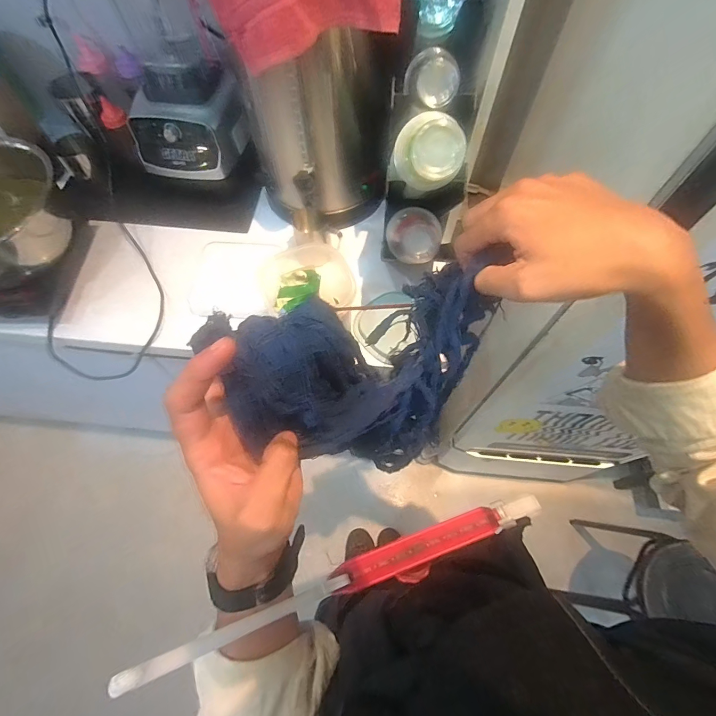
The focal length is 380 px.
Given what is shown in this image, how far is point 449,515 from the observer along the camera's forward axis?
1.471 m

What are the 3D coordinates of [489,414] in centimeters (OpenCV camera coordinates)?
(40.0, 17.2, 114.4)

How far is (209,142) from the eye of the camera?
2.421 ft

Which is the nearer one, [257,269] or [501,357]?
[257,269]

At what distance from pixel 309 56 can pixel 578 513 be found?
64.24 inches

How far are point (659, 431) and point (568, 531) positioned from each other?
1.386 metres

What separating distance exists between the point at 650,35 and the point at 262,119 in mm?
605

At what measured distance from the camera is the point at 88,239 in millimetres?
807

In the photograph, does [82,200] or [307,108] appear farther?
[82,200]

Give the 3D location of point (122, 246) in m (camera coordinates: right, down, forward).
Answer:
(-0.496, -0.235, 0.796)

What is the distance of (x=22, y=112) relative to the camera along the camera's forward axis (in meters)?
0.770

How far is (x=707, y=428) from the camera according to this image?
0.279 metres

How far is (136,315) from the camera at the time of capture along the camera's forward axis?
0.720 meters

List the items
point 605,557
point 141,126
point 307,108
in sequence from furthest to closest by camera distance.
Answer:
point 605,557 > point 141,126 > point 307,108

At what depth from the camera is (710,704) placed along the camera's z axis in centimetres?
18.8

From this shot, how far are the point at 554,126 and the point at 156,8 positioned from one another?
772 millimetres

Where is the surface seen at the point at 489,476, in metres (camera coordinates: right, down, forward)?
(0.515, 0.465, 1.481)

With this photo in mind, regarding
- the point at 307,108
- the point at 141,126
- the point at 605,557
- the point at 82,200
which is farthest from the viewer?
the point at 605,557

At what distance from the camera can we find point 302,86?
621mm

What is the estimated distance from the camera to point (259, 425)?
22.4cm

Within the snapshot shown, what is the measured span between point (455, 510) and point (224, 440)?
4.698 ft

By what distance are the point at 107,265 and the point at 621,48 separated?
3.282ft

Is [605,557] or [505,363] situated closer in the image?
[505,363]
